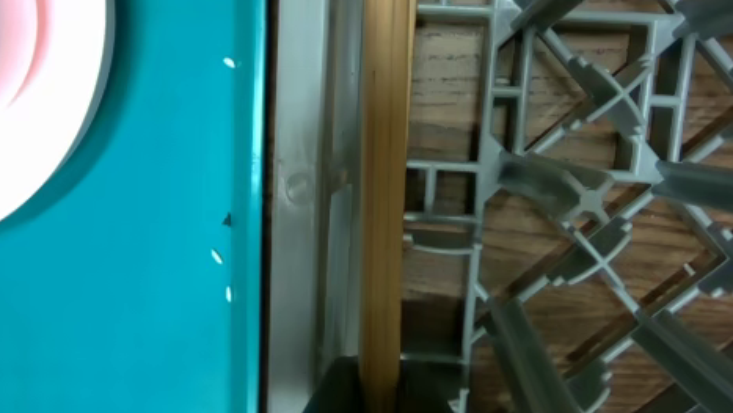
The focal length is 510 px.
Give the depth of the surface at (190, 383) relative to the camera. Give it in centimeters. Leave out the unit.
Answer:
21.5
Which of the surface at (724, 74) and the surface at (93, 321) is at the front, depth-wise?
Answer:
surface at (724, 74)
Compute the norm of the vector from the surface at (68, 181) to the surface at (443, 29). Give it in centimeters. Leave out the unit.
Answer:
15.9
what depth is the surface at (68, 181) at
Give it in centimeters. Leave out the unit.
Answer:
20.5
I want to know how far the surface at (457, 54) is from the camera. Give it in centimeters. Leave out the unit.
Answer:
18.3
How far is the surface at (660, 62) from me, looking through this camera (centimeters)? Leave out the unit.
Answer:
16.6
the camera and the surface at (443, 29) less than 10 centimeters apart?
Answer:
nope
